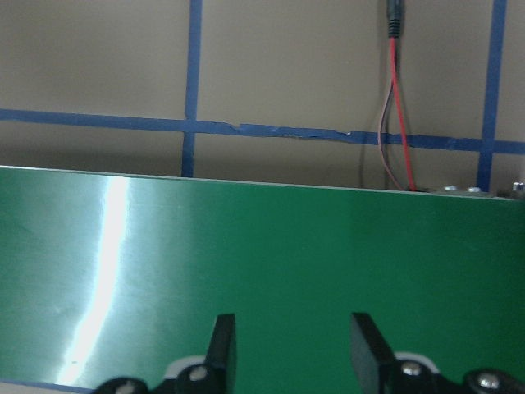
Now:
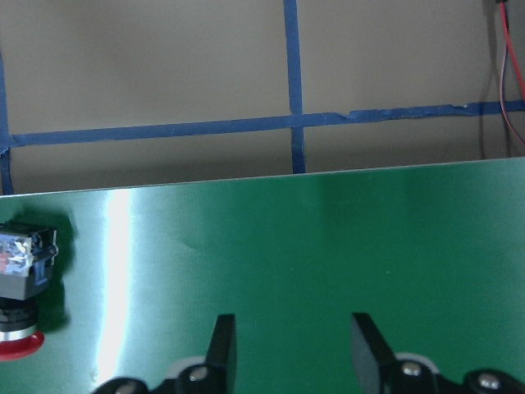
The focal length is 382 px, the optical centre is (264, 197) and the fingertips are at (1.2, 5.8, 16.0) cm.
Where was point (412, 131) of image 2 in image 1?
[296, 150]
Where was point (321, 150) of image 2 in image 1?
[210, 157]
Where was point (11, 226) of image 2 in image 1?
out of view
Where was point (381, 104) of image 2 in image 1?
[270, 121]
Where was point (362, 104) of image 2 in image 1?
[252, 119]
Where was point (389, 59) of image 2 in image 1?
[282, 79]
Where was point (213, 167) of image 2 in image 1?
[107, 159]
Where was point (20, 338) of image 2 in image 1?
out of view
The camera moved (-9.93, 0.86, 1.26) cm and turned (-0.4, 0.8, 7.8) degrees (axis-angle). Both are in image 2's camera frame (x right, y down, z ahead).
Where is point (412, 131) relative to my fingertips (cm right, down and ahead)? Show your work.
Match in image 1: (296, 150)
Lens distortion: small
Corrected for the turn = (296, 150) rotated by (0.4, -0.8, -7.8) degrees = (284, 144)
Shift in x = 284 - 412 = -128 px
Pixels from centre = 284 - 264 = 20 px
Depth = (focal length * move right - pixels from centre * move ahead) / shift = (382 * (-9.93) - 20 * 1.26) / (-128) = (-3793.26 - 25.2) / (-128) = -3818.46 / (-128) = 29.8 cm
Right of the camera = (x - centre x) * depth / focal length = (412 - 264) * 29.8 / 382 = 11.5 cm
Down from the camera = (y - centre y) * depth / focal length = (131 - 197) * 29.8 / 382 = -5.1 cm
From the fingertips = (right, down, depth) - fingertips = (11.5, -5.1, 29.8) - (1.2, 5.8, 16.0) = (10.3, -10.9, 13.8) cm
Between the fingers? no
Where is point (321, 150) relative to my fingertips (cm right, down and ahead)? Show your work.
Match in image 1: (210, 157)
Lens distortion: small
Corrected for the turn = (210, 157) rotated by (0.4, -0.8, -7.8) degrees = (199, 162)
Shift in x = 199 - 321 = -122 px
Pixels from centre = 199 - 264 = -65 px
Depth = (focal length * move right - pixels from centre * move ahead) / shift = (382 * (-9.93) - (-65) * 1.26) / (-122) = (-3793.26 - (-81.9)) / (-122) = -3711.36 / (-122) = 30.4 cm
Right of the camera = (x - centre x) * depth / focal length = (321 - 264) * 30.4 / 382 = 4.5 cm
Down from the camera = (y - centre y) * depth / focal length = (150 - 197) * 30.4 / 382 = -3.7 cm
From the fingertips = (right, down, depth) - fingertips = (4.5, -3.7, 30.4) - (1.2, 5.8, 16.0) = (3.3, -9.5, 14.4) cm
Between the fingers? no
